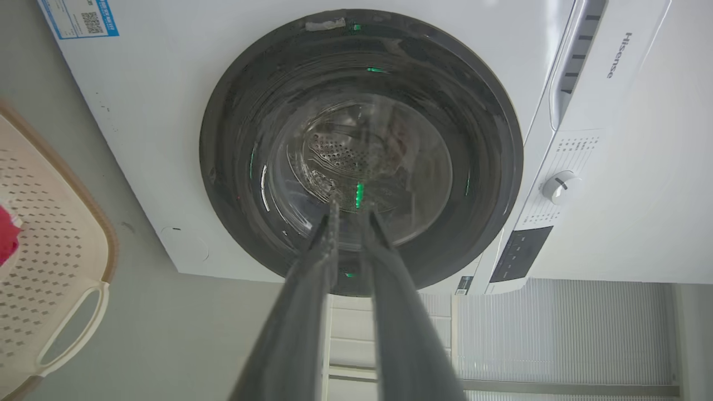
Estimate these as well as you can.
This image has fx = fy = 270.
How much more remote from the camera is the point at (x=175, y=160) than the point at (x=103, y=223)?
~13.7 centimeters.
